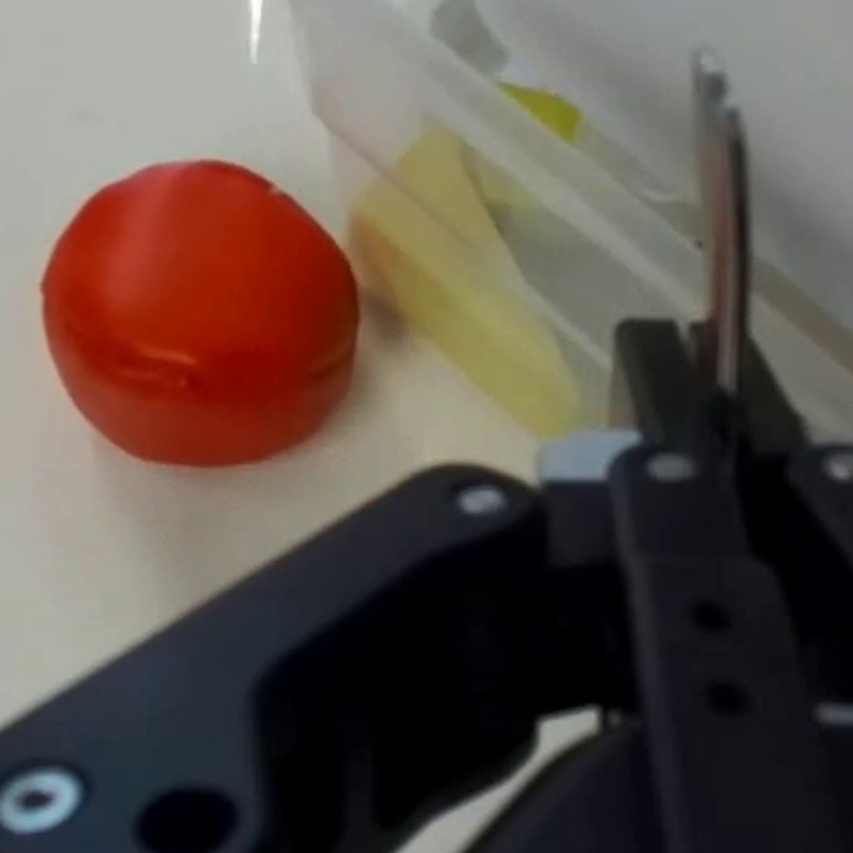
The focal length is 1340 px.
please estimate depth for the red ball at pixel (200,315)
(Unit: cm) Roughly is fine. about 23 cm
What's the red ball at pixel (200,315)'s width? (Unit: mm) about 57 mm
